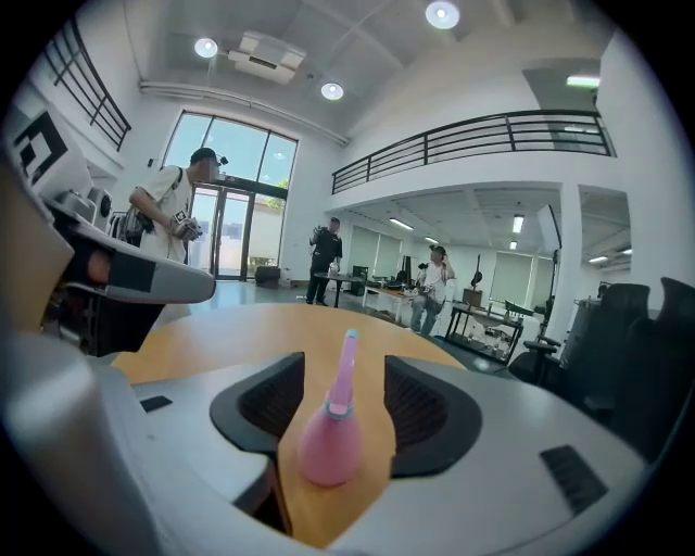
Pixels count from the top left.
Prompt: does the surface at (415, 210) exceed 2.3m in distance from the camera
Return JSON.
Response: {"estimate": true}

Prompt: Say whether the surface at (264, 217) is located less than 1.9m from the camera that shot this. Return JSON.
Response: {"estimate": false}

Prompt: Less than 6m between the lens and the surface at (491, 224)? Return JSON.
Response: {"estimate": true}

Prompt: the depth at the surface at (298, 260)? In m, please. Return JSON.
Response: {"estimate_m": 4.06}

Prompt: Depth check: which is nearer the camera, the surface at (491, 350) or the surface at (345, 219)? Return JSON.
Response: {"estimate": "surface at (491, 350)"}

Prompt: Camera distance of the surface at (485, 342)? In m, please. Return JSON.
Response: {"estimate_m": 1.90}

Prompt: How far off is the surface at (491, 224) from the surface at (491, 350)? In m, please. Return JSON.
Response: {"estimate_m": 2.75}

